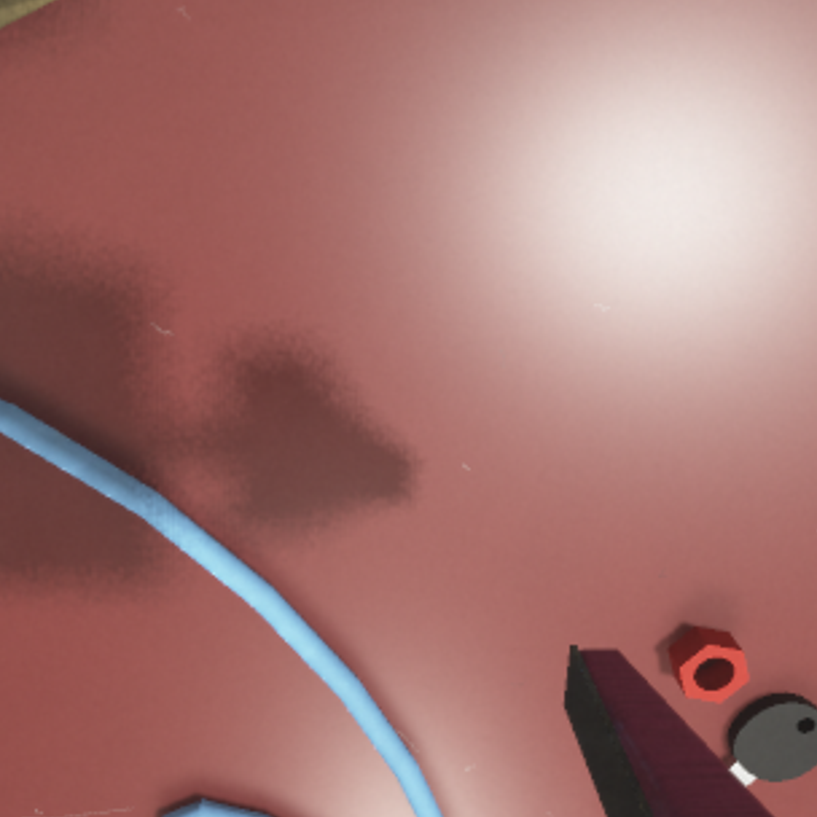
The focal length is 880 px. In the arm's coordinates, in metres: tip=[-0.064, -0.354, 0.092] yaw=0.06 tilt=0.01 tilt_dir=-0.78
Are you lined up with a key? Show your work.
Key: at (778, 737)
Going straight down, the gripper lands at: (272, 500)
Offset right in the image ~ 0.107 m
Offset up in the image ~ -0.056 m
Image right, in the arm's axes = (cos(yaw), sin(yaw)) = (cos(0.06), sin(0.06)) = (0.998, 0.060)
Image up, in the arm's axes = (-sin(yaw), cos(yaw)) = (-0.060, 0.998)
Move = offset right * image right + offset up * image up = 0.107 * (0.998, 0.060) + (-0.056) * (-0.060, 0.998) = (0.110, -0.049) m
New position = tip + move = (-0.064, -0.354) + (0.110, -0.049) = (0.046, -0.403) m
Length of the move = sqrt(0.110**2 + (-0.049)**2) = 0.120 m
Lined up (within 0.02 m)? 0.120 >= 0.02, so no
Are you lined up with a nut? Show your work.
Nut: at (713, 675)
Going straight down, the gripper lands at: (272, 500)
Offset right in the image ~ 0.091 m
Offset up in the image ~ -0.040 m
Image right, in the arm's axes = (cos(yaw), sin(yaw)) = (cos(0.06), sin(0.06)) = (0.998, 0.060)
Image up, in the arm's axes = (-sin(yaw), cos(yaw)) = (-0.060, 0.998)
Move = offset right * image right + offset up * image up = 0.091 * (0.998, 0.060) + (-0.040) * (-0.060, 0.998) = (0.093, -0.034) m
New position = tip + move = (-0.064, -0.354) + (0.093, -0.034) = (0.029, -0.388) m
Length of the move = sqrt(0.093**2 + (-0.034)**2) = 0.099 m
Lined up (within 0.02 m)? 0.099 >= 0.02, so no
